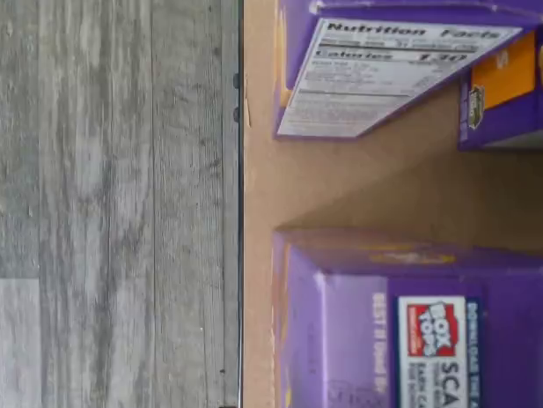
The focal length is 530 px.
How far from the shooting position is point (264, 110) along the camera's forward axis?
30.0 centimetres

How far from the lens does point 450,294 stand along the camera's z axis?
0.100 m

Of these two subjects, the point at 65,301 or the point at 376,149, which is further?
the point at 65,301

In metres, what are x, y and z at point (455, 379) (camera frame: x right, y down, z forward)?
(0.035, 0.033, 0.099)

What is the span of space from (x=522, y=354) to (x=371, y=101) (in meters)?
0.106

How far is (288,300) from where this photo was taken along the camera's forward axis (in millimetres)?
167

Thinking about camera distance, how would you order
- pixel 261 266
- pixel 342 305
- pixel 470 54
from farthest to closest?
pixel 261 266 > pixel 470 54 > pixel 342 305

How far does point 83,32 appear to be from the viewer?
0.364 metres

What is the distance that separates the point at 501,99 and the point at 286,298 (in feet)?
0.496

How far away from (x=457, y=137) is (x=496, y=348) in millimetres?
221

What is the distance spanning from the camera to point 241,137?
1.002 ft

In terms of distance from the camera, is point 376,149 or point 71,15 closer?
point 376,149

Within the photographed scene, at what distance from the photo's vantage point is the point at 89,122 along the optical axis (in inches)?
14.32

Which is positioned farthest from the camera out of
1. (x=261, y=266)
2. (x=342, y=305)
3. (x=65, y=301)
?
(x=65, y=301)

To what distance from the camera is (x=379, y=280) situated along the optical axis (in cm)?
10.0

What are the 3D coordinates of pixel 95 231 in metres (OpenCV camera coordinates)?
(-0.120, 0.019, 0.364)

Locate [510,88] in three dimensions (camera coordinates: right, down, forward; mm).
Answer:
(108, -52, 240)

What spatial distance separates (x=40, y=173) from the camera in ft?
1.188

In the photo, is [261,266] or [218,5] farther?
[218,5]

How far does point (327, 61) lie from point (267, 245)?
0.177 metres

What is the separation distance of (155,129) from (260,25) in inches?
4.33

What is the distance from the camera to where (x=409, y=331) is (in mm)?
99

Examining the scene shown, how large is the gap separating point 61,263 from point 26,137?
3.44 inches
